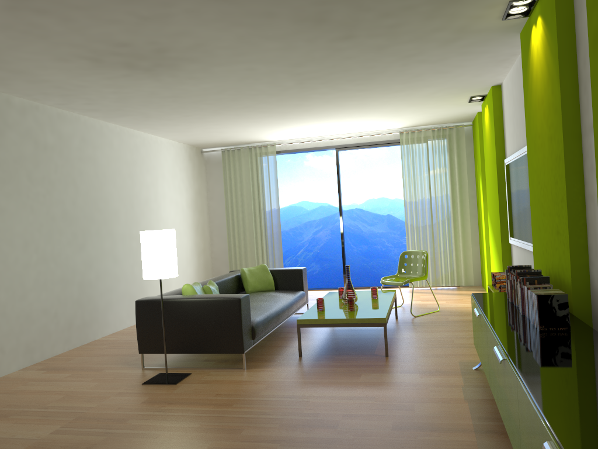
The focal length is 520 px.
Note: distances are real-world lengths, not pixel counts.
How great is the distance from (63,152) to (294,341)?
10.7ft

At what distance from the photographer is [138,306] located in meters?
4.64

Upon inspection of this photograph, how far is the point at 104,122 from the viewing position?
21.3 ft

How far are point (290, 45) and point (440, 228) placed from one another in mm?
5117

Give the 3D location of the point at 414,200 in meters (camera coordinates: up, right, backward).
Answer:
(0.39, 1.89, -8.45)

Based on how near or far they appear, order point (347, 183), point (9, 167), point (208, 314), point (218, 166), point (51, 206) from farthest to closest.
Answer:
point (347, 183) → point (218, 166) → point (51, 206) → point (9, 167) → point (208, 314)

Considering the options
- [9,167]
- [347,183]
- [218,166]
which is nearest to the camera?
[9,167]

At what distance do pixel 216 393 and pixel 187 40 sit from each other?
8.65ft

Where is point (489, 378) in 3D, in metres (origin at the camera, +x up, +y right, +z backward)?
(-0.92, 1.14, -3.11)

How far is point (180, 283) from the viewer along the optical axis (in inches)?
324

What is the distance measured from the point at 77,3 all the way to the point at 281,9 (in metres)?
1.25

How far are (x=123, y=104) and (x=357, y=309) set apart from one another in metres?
3.35

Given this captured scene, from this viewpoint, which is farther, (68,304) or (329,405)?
(68,304)

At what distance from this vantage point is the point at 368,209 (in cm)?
1493

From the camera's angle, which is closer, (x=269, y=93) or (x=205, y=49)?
(x=205, y=49)

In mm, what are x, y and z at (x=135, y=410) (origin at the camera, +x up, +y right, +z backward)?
(-1296, -1141, -3621)

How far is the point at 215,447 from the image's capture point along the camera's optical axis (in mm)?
2931

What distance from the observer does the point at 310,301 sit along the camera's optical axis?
7.89m

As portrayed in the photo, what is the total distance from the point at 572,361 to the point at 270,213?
7.10 meters

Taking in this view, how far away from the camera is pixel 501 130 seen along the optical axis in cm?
591

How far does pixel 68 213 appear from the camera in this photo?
5734mm

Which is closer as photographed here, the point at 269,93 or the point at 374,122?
the point at 269,93

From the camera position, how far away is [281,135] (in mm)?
8411
